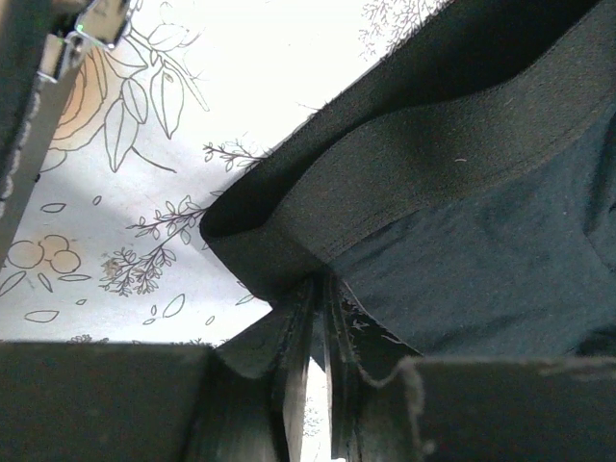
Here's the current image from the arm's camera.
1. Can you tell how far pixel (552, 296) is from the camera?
190 millimeters
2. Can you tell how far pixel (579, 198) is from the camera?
163 millimeters
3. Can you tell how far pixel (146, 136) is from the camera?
110 millimeters
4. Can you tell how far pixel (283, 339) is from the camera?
87 millimeters
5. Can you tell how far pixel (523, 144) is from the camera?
129 millimeters
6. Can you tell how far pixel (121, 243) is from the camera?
124 millimeters
